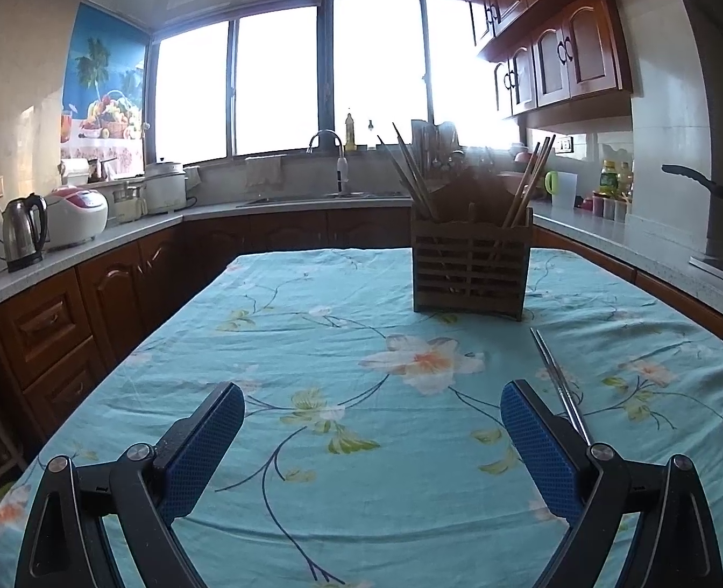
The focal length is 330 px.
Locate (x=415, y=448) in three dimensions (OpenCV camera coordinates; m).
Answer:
(0.036, 0.104, 0.205)

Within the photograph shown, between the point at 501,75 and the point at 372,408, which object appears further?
the point at 501,75

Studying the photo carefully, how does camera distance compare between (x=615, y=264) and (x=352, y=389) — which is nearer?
(x=352, y=389)

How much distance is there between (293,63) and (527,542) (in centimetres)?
239.2

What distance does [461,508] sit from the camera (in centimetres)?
15.6

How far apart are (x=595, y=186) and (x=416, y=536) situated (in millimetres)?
1644

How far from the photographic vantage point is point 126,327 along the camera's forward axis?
99.2cm

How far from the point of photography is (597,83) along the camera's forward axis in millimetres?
744

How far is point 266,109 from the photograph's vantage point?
6.176 ft

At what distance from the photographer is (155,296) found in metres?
1.192

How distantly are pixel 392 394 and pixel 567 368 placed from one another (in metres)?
0.174

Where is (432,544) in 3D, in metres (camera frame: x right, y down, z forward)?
(0.036, 0.131, 0.135)

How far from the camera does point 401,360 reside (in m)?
0.313

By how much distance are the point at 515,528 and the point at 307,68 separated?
92.15 inches

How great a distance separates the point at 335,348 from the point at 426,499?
196 millimetres

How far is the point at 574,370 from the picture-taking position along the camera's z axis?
10.50 inches

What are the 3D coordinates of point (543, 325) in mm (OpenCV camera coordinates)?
(220, 39, 359)

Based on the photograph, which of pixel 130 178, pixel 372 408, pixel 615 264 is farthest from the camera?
pixel 130 178

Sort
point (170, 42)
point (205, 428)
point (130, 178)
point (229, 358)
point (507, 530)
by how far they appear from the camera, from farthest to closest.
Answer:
point (170, 42) → point (130, 178) → point (229, 358) → point (507, 530) → point (205, 428)

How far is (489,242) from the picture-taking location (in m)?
0.365

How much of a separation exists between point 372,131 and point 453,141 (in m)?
0.497

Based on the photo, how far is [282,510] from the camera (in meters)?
0.159

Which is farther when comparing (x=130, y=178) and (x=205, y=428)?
(x=130, y=178)
